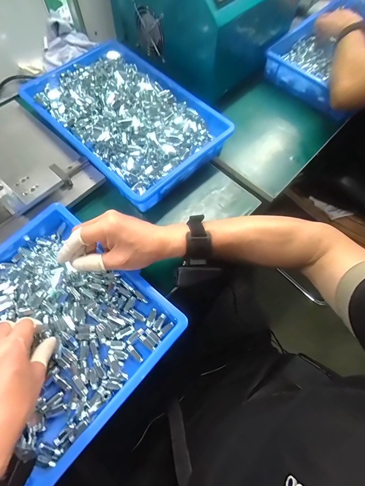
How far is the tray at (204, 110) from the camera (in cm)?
49.6
